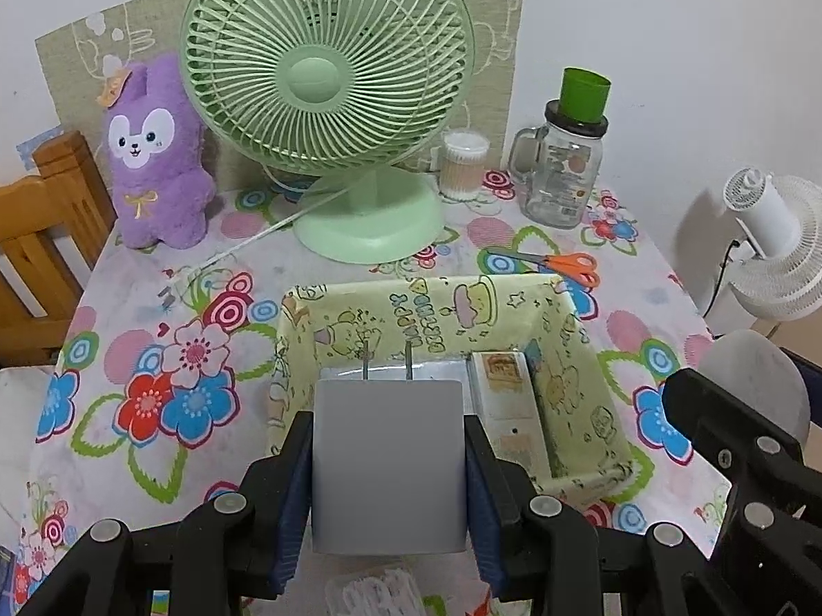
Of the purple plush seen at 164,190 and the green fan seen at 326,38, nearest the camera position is the green fan.
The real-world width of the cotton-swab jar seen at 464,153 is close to 2.1 in.
